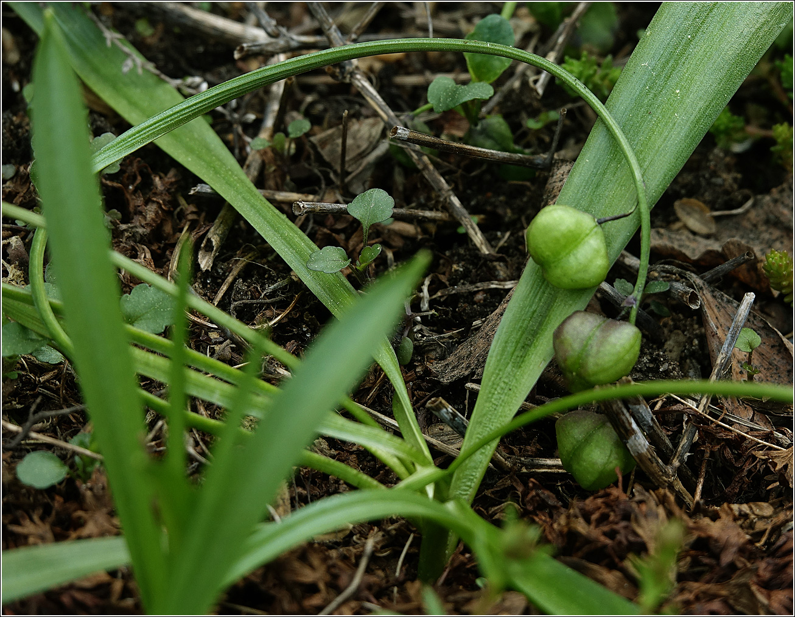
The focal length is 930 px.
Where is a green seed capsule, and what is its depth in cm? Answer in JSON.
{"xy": [595, 349], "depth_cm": 11.3}
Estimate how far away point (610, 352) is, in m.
0.11
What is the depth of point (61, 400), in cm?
12.7
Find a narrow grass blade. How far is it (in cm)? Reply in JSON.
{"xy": [92, 297], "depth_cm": 9.5}
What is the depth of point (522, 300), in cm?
12.8
